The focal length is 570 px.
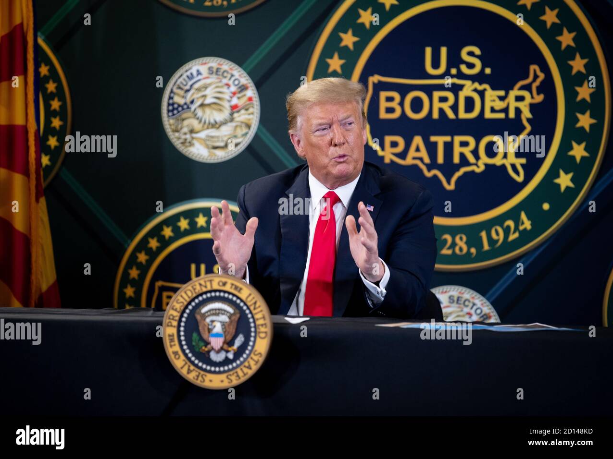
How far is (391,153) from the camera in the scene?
3185 mm

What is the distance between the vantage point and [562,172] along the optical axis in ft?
10.3

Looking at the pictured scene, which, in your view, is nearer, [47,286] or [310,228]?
[310,228]

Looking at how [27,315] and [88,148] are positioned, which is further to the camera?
[88,148]

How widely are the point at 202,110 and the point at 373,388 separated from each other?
248 cm

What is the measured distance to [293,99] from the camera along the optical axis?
81.6 inches

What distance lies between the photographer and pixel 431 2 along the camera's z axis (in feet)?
10.4

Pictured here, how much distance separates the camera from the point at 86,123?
326 cm

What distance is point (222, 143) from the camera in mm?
3238

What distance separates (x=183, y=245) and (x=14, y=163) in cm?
97

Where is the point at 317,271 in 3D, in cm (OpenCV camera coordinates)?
(3, 14, 182)

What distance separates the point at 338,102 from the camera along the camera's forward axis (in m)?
1.99

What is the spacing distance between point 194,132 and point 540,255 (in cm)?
206

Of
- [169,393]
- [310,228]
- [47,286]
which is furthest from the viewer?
[47,286]

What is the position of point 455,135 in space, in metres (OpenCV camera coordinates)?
(0.83, -0.52, 3.16)

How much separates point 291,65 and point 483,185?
1.28 metres

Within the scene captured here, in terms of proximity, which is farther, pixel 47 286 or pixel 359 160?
pixel 47 286

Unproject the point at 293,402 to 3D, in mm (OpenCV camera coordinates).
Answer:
(-25, 317, 1039)

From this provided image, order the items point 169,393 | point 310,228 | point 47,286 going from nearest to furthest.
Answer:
1. point 169,393
2. point 310,228
3. point 47,286

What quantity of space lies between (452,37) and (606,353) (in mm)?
2461

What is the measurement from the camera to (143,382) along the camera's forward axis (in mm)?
1059

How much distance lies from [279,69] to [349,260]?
1.77m

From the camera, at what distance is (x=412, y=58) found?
3.16 meters
